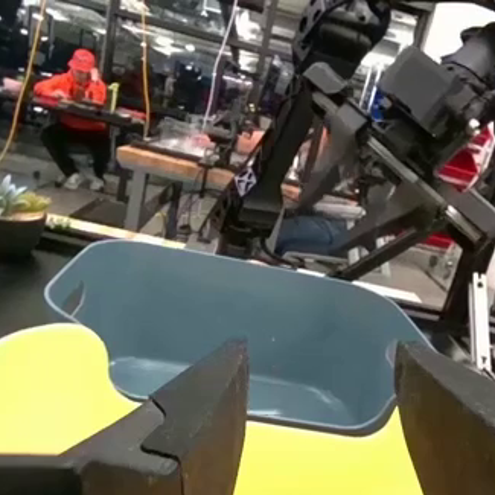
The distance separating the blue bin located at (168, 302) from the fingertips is 393 mm.
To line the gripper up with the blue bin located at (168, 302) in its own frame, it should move 120 mm to the left and 131 mm down.
